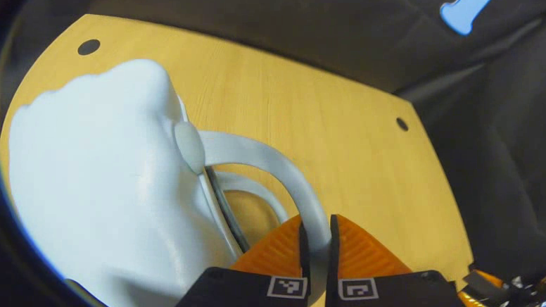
**I'd like the distance from the camera to the pale curved handle at (270, 160). Round it.**
0.14m.

**Give an estimate of the distance between point (354, 113) and the pale curved handle at (270, 160). Round it.**
0.45m.

**Looking at this photo, what's the depth of point (345, 95)? Round it.**
0.55m.

